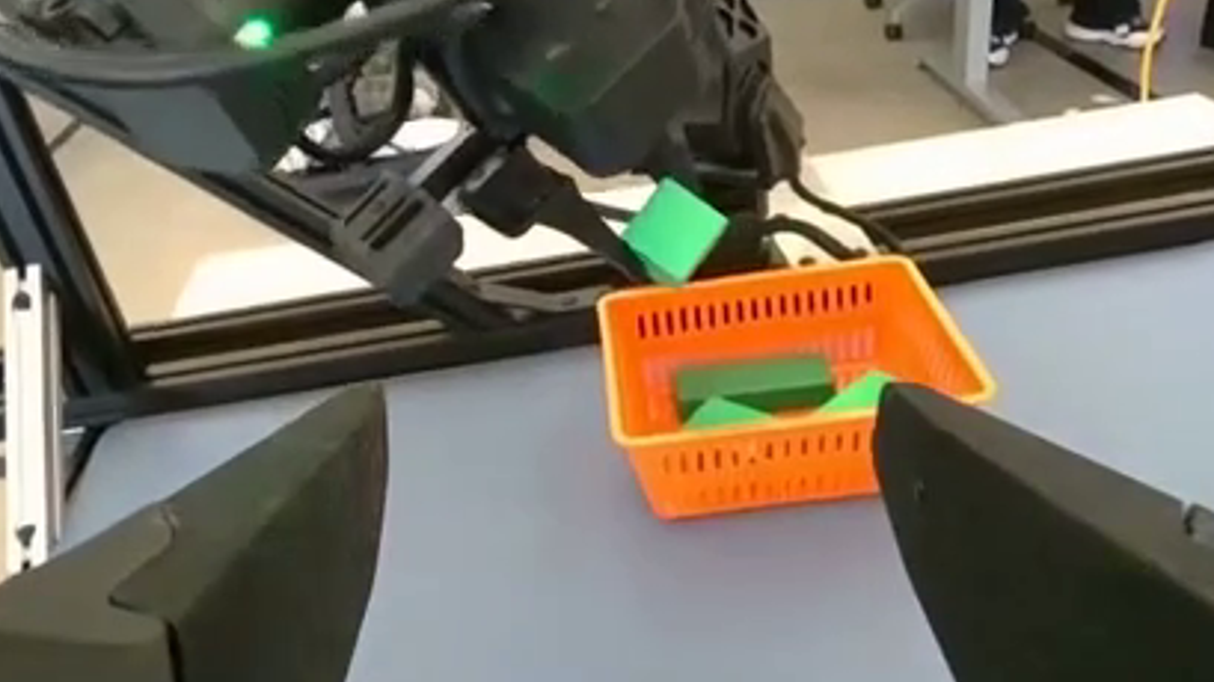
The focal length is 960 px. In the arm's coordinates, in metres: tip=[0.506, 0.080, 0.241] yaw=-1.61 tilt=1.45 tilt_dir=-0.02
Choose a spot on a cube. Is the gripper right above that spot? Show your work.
Cube: pixel (681, 229)
Going straight down, the gripper lands: below the picture
Error right in the picture ~ 0.023 m
Error up in the picture ~ 0.238 m
Picture right, in the arm's axes = (cos(yaw), sin(yaw)) = (cos(-1.61), sin(-1.61)) = (-0.039, -0.999)
Picture up, in the arm's axes = (-sin(yaw), cos(yaw)) = (0.999, -0.039)
Move = error right * picture right + error up * picture up = 0.023 * (-0.039, -0.999) + 0.238 * (0.999, -0.039) = (0.237, -0.032) m
Goal = tip + move = (0.506, 0.080) + (0.237, -0.032) = (0.743, 0.048) m
Distance to move = sqrt(0.237**2 + (-0.032)**2) = 0.239 m
Lined up (within 0.02 m)? 0.239 >= 0.02, so no
